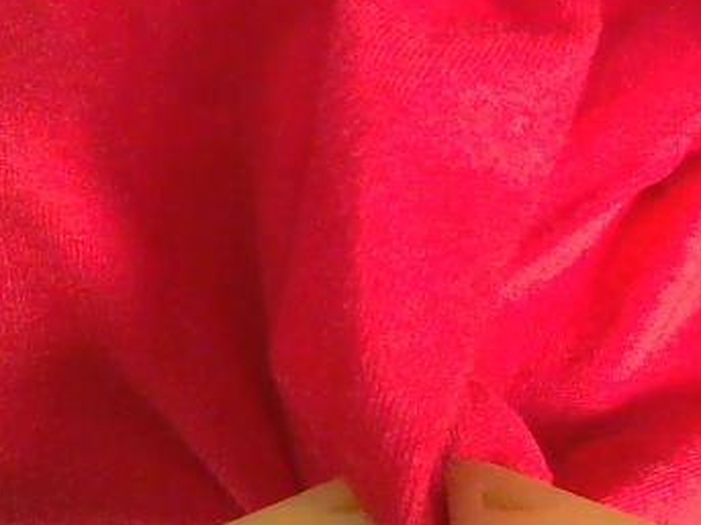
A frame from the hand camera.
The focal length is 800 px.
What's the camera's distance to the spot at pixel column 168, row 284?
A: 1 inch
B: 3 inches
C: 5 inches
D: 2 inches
C

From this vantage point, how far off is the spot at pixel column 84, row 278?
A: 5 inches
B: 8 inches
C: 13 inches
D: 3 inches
A

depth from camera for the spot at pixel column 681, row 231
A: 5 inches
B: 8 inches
A

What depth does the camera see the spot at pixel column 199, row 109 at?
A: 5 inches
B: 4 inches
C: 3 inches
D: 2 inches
A

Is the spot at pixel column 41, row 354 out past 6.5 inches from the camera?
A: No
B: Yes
A

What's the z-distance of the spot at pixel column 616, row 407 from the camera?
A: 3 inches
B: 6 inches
B

